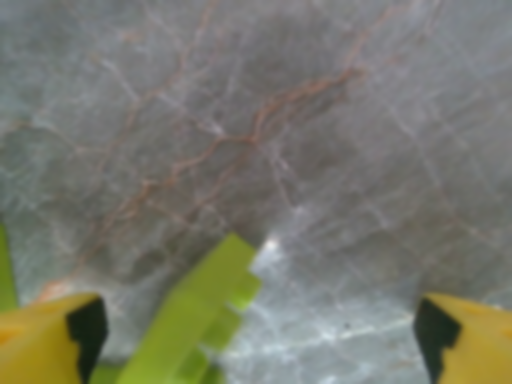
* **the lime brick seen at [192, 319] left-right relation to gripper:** Left
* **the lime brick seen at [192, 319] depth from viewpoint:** 8cm
